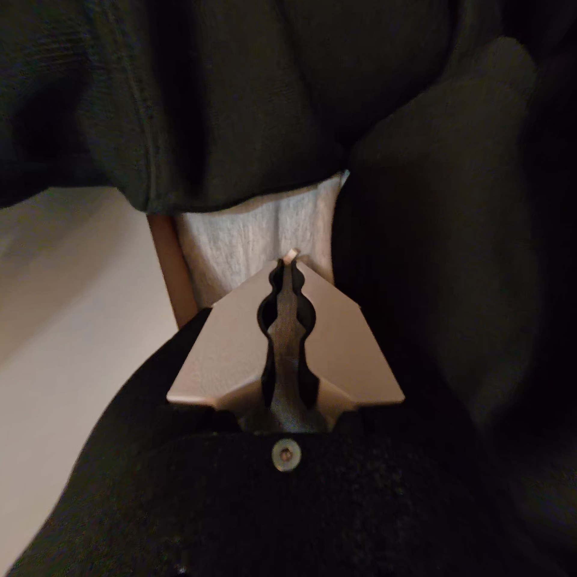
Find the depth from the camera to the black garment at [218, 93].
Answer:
85 mm.
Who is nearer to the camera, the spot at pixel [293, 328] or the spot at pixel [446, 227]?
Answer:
The spot at pixel [446, 227].
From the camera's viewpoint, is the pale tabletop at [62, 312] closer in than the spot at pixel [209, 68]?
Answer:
Nope.
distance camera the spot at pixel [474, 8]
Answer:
104 mm.
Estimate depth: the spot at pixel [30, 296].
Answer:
112 mm.
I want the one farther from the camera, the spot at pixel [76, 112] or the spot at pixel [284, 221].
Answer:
The spot at pixel [284, 221].
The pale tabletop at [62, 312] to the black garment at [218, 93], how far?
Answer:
116 mm.
